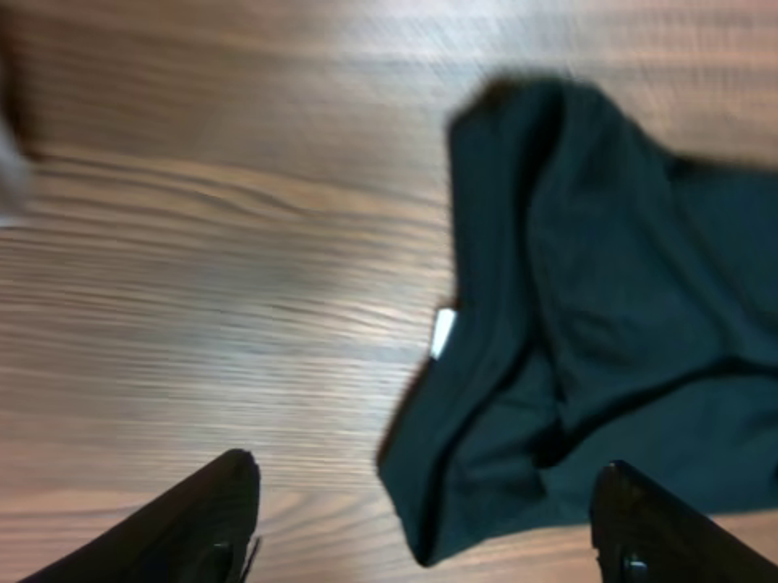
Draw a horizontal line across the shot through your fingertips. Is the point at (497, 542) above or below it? below
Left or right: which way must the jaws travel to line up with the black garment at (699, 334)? right
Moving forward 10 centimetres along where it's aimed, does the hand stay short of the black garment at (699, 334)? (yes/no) yes
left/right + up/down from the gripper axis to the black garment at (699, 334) right by 13.0 centimetres, down by 5.6 centimetres
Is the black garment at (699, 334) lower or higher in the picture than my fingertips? higher
